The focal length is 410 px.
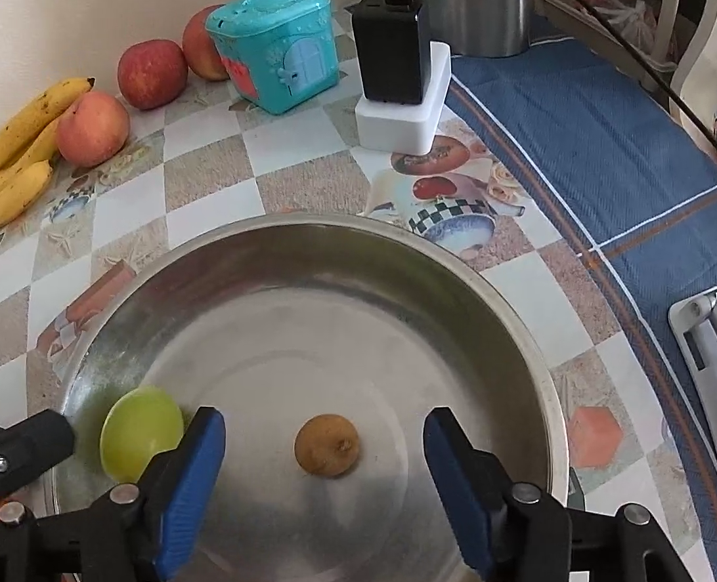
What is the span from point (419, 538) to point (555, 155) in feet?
0.808

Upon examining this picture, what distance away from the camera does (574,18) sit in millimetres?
364

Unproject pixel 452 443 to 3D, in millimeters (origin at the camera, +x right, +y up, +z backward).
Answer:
(24, -38, -94)

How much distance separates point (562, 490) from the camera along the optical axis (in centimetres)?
12.0

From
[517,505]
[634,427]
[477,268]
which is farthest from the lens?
[477,268]

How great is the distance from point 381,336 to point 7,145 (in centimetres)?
43.1

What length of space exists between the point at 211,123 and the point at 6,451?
0.293m

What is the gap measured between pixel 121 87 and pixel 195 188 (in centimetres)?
17.7

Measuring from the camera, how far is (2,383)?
205mm

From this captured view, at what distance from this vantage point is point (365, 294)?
199 millimetres

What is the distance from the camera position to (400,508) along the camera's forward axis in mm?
154

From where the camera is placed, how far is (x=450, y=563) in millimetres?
138

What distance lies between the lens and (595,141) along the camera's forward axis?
9.79 inches

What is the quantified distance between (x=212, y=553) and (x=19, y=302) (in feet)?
0.820

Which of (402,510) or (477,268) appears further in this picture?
(477,268)

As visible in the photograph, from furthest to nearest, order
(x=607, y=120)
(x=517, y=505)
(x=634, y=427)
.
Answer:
(x=607, y=120) → (x=634, y=427) → (x=517, y=505)

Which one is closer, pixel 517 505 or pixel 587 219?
pixel 517 505

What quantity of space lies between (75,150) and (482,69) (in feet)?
1.196

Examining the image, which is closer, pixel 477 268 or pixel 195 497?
pixel 195 497

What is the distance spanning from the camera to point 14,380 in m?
0.205

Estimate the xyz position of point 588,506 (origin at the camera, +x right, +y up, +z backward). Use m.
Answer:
(0.106, -0.094, -0.141)

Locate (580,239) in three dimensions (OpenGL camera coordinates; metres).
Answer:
(0.130, 0.031, -0.209)

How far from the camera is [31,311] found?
0.756 ft
